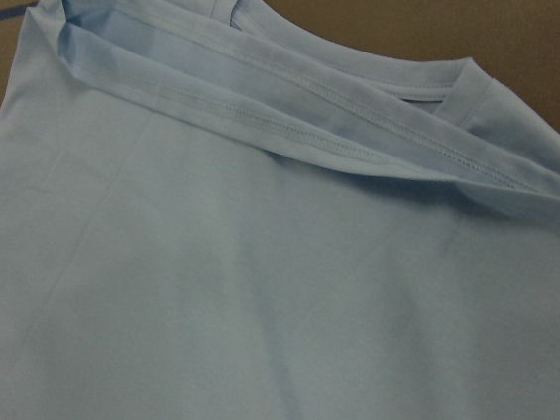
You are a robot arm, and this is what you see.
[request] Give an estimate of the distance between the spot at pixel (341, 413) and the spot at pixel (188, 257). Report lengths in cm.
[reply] They're about 12.8cm apart.
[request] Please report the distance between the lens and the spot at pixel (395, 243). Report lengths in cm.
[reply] About 25.8cm.
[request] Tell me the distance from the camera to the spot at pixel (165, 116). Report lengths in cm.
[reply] I'd estimate 30.0cm.
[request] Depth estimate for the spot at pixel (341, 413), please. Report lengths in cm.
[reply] Roughly 25.6cm from the viewpoint.
